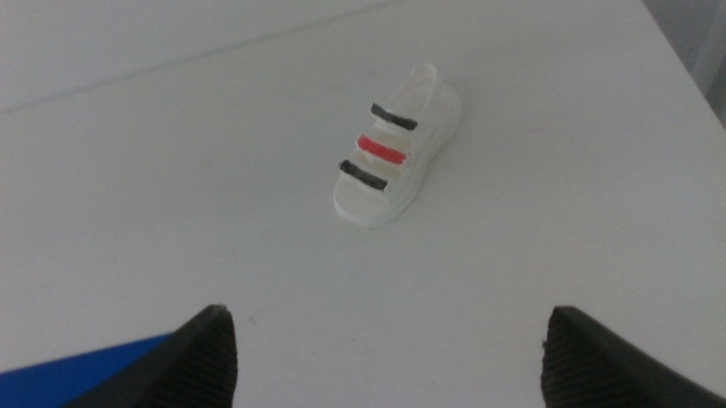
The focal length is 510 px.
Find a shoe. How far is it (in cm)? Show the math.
Pixel: (397, 145)
Endpoints: (349, 222), (438, 78)
Size in pixels = sqrt((438 - 349)^2 + (222 - 78)^2) = 169 px
True size: about 12.6 cm
Depth = focal length * true size / size in pixels = 510 * 12.6 / 169 = 38.0 cm
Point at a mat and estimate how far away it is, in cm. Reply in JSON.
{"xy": [91, 368], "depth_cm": 36.1}
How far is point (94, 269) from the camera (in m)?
0.41
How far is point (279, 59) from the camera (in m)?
0.49
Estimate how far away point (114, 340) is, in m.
0.37
